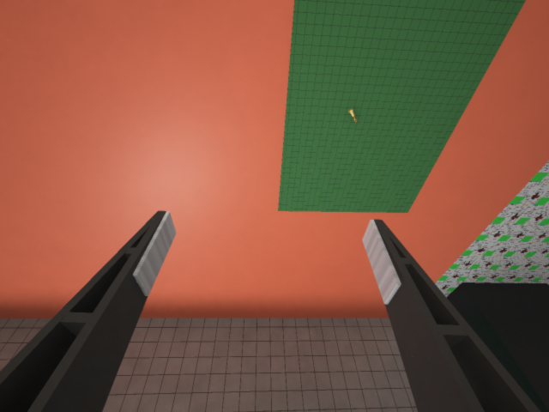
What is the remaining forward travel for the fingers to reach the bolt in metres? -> 0.282 metres
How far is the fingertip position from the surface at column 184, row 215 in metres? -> 0.417 metres
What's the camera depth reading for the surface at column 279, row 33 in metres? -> 0.309 metres
